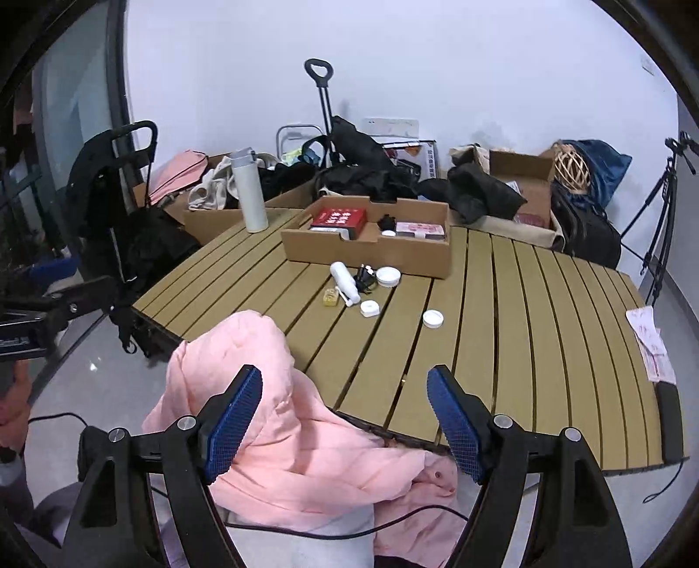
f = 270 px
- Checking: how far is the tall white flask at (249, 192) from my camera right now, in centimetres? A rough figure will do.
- It's 61 centimetres away.
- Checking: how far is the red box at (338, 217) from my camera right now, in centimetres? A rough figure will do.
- It's 61 centimetres away.
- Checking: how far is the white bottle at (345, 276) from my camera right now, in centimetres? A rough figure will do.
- It's 44 centimetres away.
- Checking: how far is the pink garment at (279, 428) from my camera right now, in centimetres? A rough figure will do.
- It's 20 centimetres away.
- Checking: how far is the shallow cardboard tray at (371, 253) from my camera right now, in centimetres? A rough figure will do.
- It's 46 centimetres away.
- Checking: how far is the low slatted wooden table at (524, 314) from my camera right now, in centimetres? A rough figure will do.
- It's 37 centimetres away.
